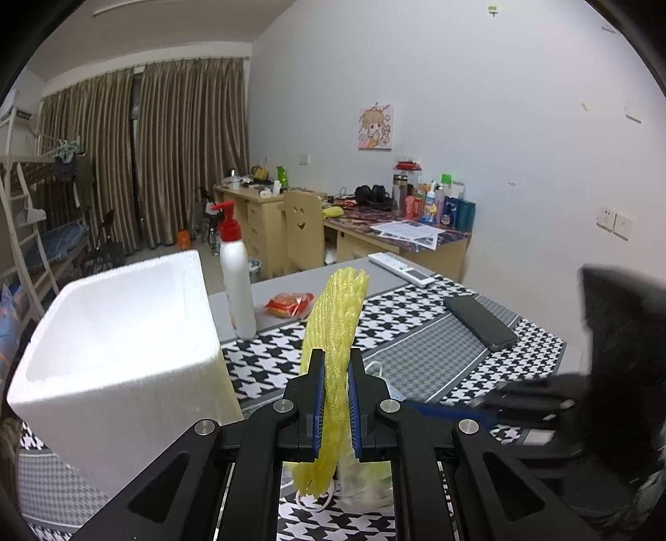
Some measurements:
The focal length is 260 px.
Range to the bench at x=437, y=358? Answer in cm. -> That's 35 centimetres.
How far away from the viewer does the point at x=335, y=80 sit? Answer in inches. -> Around 59 inches.
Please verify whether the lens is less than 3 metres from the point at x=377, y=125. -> Yes.
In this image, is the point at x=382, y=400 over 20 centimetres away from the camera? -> No.
